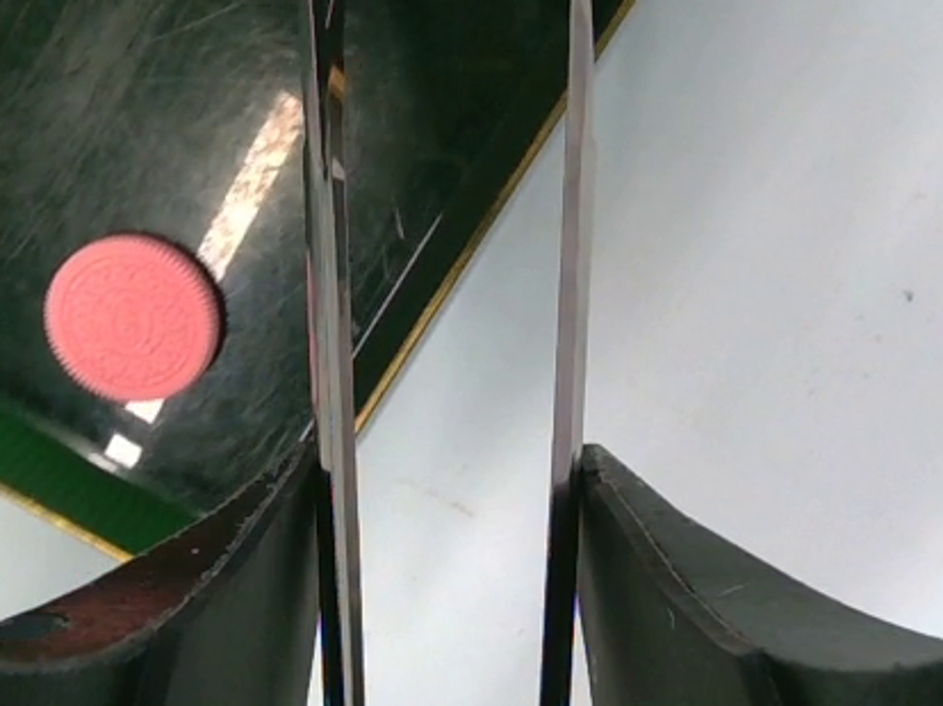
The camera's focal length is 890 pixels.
What is the depth gap between the gripper fingertips and the pink cookie at (x=133, y=306), along the approach direction only in centimetres? Round it. -> Approx. 7 cm
What's the lateral misalignment of the pink cookie at (x=133, y=306) relative to the jaws in centimetres? Round it. -> 8 cm left
